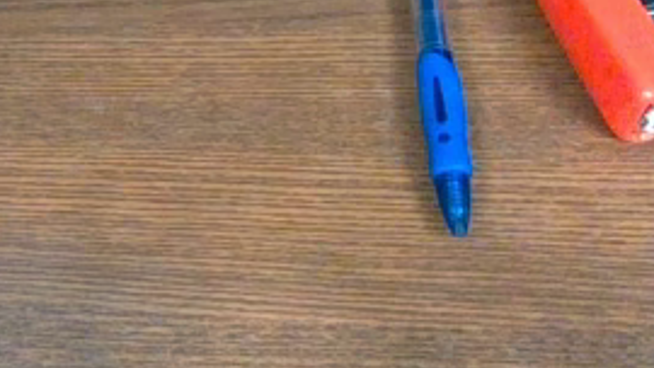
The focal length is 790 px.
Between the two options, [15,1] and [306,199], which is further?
[15,1]

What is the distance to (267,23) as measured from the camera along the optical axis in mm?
258

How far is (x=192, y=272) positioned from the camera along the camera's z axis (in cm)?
21.5

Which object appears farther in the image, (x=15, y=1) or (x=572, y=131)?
(x=15, y=1)

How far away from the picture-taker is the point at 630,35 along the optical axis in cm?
22.8

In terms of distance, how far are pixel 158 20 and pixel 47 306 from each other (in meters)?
0.104

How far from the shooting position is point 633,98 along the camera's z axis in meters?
0.224

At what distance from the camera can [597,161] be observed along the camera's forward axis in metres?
0.236

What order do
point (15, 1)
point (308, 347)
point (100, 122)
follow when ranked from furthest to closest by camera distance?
point (15, 1) > point (100, 122) > point (308, 347)

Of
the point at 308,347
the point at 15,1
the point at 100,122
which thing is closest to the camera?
the point at 308,347

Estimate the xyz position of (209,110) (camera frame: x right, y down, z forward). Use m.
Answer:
(-0.037, -0.023, 0.241)

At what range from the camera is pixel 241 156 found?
0.767 feet

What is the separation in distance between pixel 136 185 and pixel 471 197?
0.094m

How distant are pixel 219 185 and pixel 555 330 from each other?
95mm

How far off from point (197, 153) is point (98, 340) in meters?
0.062

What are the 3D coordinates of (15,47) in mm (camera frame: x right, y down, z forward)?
(-106, -47, 252)

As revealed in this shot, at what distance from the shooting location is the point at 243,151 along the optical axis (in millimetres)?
235

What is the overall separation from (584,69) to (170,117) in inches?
4.69

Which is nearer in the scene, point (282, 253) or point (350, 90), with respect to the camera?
point (282, 253)

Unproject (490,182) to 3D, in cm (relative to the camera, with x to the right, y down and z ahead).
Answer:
(4.3, -0.1, 23.1)

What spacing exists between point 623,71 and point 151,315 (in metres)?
0.141

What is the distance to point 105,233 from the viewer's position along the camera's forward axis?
0.722ft

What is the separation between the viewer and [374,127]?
0.239m
